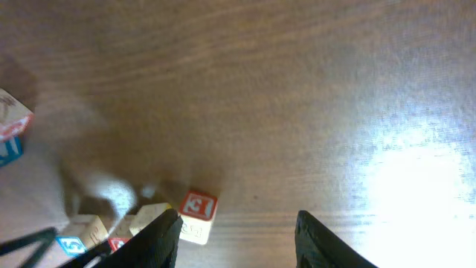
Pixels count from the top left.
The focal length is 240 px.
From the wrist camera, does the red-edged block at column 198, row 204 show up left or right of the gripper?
Left
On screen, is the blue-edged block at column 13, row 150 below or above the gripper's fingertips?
Above
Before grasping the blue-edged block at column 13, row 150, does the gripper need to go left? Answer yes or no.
Yes
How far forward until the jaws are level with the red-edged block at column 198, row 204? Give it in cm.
~9.9 cm
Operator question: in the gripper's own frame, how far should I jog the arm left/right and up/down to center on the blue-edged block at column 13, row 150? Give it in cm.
21.3 cm to the left / 3.9 cm down
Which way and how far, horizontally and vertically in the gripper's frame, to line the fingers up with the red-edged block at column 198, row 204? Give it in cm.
3.4 cm to the left / 7.7 cm down
